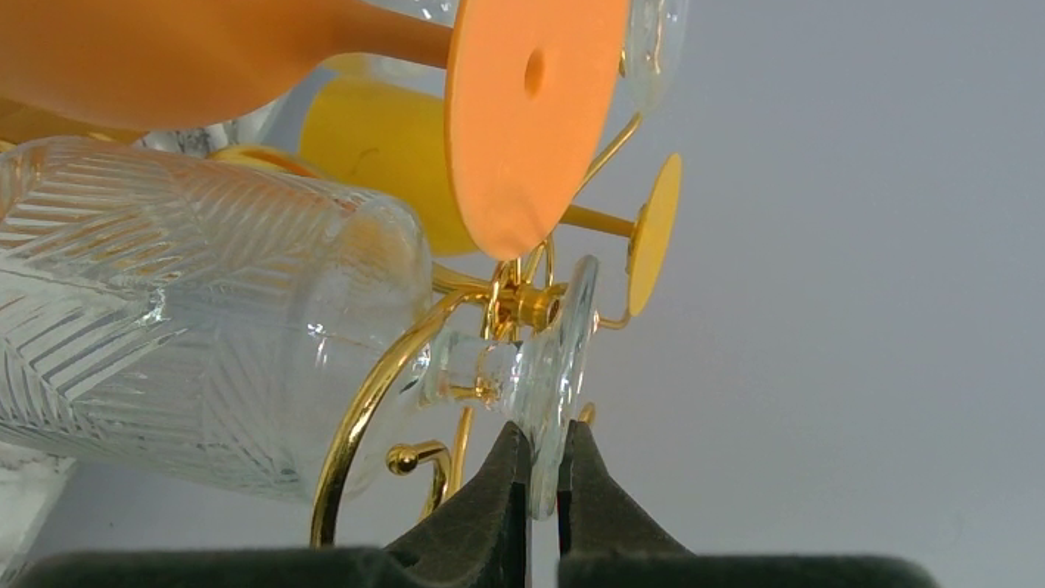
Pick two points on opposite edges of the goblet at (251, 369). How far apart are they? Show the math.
Actual span ≈ 6.1 cm
Endpoints: (230, 488), (287, 175)
Apparent span = √((287 - 230)² + (488 - 175)²) = 318 px
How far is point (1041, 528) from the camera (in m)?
0.366
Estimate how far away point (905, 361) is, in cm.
40.9
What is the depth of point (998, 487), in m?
0.376
